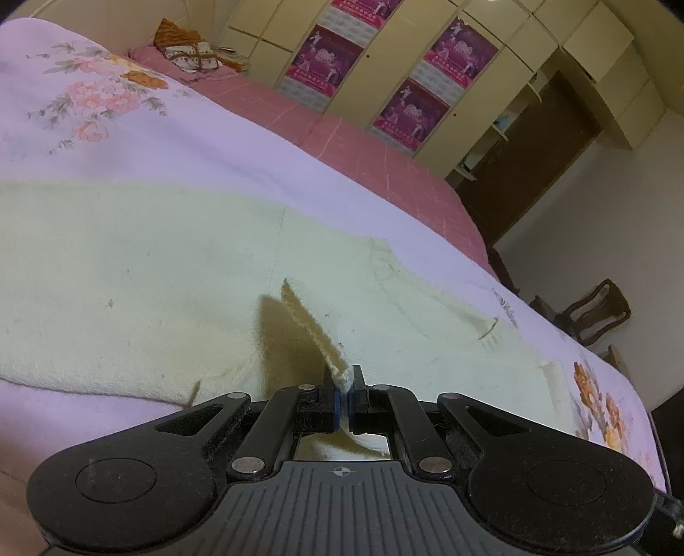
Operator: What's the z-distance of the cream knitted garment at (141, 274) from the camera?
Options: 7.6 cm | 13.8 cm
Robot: 13.8 cm
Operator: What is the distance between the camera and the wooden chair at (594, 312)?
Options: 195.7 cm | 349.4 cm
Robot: 195.7 cm
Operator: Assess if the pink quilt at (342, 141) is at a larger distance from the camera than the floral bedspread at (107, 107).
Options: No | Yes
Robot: Yes
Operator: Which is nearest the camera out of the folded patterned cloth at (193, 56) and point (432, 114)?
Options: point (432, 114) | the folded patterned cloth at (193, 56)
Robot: the folded patterned cloth at (193, 56)
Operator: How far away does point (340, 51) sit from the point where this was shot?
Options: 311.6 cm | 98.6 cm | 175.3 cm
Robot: 175.3 cm
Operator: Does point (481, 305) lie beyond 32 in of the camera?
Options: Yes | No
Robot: No
